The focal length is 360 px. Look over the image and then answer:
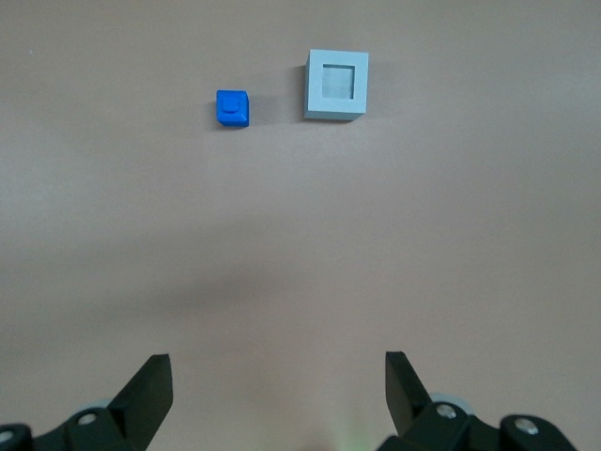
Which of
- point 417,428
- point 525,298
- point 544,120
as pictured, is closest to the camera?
point 417,428

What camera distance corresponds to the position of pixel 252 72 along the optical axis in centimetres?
61.1

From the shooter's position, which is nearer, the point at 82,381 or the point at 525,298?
the point at 82,381

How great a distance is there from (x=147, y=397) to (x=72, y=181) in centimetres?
61.4

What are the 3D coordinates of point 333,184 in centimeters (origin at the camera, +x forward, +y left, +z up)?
(64.8, -5.2, 7.4)

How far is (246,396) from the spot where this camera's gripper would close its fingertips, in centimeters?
61.0

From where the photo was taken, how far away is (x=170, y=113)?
60.9 cm

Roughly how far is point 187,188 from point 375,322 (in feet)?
1.394

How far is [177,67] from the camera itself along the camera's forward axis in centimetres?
60.0

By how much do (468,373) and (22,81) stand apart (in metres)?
0.960

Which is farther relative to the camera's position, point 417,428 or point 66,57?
point 66,57

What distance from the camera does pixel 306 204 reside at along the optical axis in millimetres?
649

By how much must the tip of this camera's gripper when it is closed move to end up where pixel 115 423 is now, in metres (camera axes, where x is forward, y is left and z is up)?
(-0.046, 0.048, -0.007)

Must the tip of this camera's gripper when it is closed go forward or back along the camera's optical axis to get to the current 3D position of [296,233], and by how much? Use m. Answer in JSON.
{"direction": "forward", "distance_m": 0.499}

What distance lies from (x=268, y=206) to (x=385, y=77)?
30.5 centimetres

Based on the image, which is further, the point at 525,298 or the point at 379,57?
the point at 525,298

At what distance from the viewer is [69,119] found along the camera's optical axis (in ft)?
1.957

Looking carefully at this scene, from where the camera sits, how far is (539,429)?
0.085 m

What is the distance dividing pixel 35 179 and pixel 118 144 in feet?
0.502

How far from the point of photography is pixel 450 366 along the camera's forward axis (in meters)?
0.716

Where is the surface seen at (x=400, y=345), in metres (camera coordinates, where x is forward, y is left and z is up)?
(0.701, -0.186, -0.232)

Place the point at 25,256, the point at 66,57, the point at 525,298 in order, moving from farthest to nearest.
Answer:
the point at 525,298 > the point at 25,256 > the point at 66,57

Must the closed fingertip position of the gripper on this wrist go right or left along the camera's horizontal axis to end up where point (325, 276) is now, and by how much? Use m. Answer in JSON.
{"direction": "right", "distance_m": 0.048}

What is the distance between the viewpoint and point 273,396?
0.694 metres

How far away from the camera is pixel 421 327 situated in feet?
2.291

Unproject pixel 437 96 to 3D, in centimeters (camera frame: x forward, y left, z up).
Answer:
(64.1, -23.6, 23.1)

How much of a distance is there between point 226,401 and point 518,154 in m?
0.720
